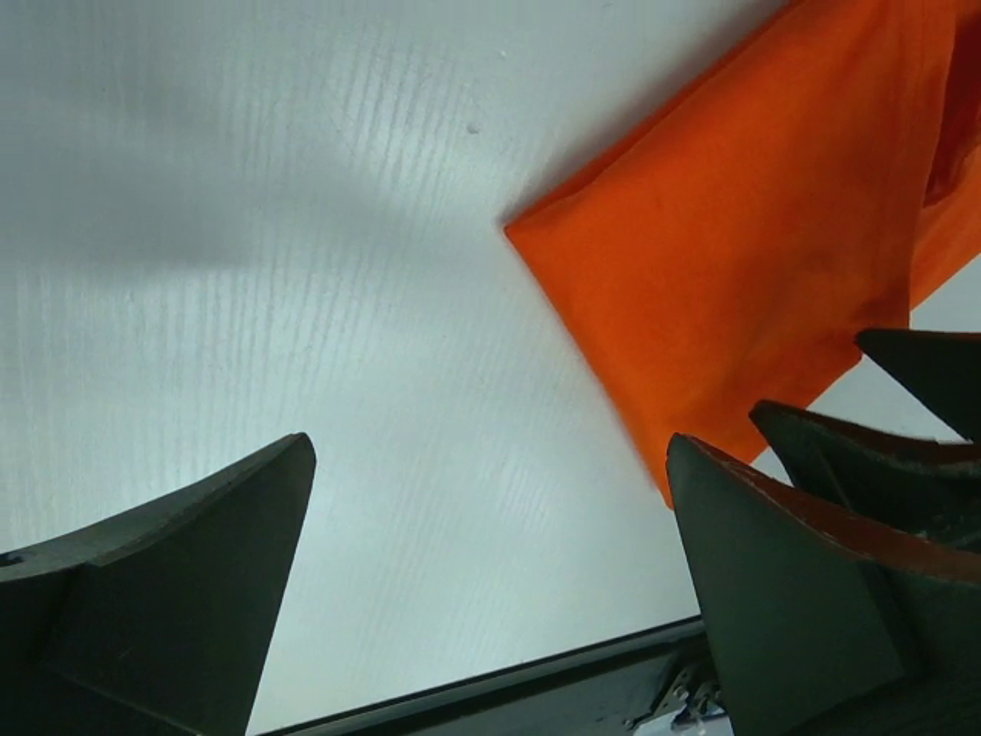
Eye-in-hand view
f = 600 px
Ignoring left-right and up-down, how far ahead of the fingers along the tool axis is the orange t-shirt at (777, 215)? Use a full sentence.
=> The forward distance from the fingertips along the gripper's axis to the orange t-shirt at (777, 215) is 0.135 metres.
Does the direction the gripper faces take it within 0.05 metres of the orange t-shirt at (777, 215)?
=> no
